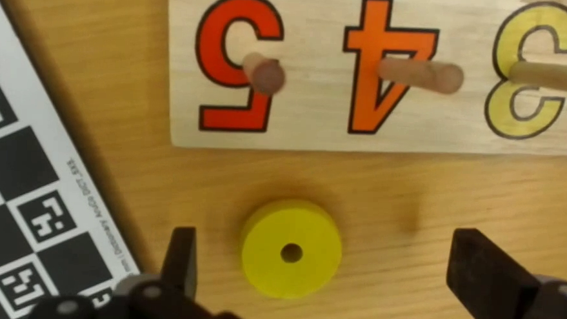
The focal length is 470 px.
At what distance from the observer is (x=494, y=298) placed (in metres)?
0.14

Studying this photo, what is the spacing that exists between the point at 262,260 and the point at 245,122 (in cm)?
5.0

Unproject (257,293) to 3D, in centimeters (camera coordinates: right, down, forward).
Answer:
(-1.0, 5.2, 18.0)

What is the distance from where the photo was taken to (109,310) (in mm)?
109

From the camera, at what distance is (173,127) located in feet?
0.48

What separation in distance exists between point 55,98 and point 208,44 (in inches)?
2.17

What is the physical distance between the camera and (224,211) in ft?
0.56

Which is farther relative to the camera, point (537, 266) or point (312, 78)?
point (537, 266)

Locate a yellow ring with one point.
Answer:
(291, 250)

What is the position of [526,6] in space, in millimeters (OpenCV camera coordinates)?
(71, -45, 151)

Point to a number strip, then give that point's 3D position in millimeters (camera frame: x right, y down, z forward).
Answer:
(311, 106), at (8, -17, 151)

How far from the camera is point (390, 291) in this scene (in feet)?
0.61

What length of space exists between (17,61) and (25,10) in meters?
0.02

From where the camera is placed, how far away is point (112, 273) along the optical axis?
0.16 meters

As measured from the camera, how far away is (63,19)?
14.4 cm

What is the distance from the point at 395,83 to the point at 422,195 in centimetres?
4.7

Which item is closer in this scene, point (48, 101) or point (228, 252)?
point (48, 101)

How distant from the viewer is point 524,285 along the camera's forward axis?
129 millimetres

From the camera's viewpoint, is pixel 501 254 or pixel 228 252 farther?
pixel 228 252
